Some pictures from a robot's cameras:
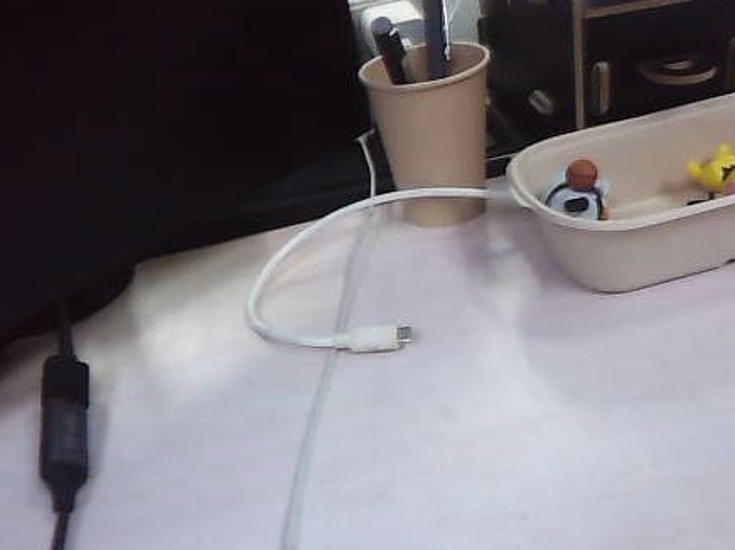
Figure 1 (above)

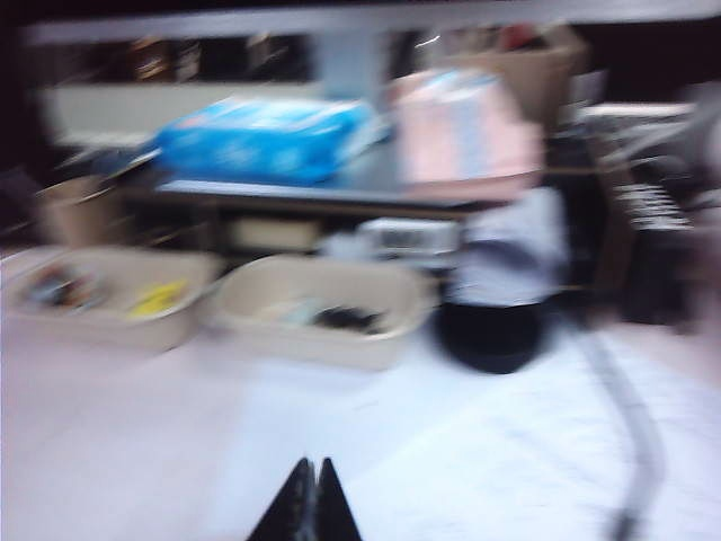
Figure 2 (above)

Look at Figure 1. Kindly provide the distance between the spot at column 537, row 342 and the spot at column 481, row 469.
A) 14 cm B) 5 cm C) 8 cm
C
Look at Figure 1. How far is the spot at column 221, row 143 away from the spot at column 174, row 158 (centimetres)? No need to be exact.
3 cm
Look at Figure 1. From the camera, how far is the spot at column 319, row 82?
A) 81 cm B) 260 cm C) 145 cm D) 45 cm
D
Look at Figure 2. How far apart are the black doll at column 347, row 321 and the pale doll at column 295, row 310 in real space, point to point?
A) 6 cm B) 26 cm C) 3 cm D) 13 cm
A
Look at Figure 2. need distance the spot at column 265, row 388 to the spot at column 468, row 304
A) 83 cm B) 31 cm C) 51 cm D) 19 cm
D
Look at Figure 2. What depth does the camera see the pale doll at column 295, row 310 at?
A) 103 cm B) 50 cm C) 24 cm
B
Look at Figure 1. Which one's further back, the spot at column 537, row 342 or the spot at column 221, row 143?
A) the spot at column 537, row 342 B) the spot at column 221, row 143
B
